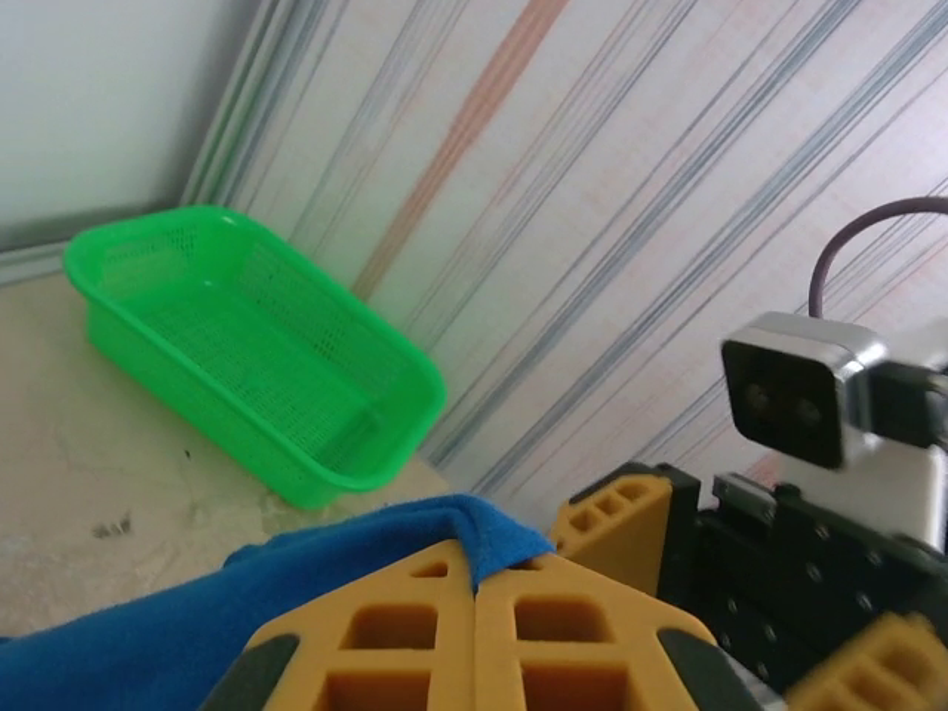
If the basket at column 254, row 357 stays put, does the t-shirt at column 496, row 538 need a nudge closer to the camera or farther from the camera to meet it? -> farther
In the image, should the basket at column 254, row 357 move up or down to reach the t-shirt at column 496, row 538? -> down
Pretend the robot grabs the t-shirt at column 496, row 538 and brings it to the basket at column 254, row 357. Does the gripper carry it left or right in the frame? -> left
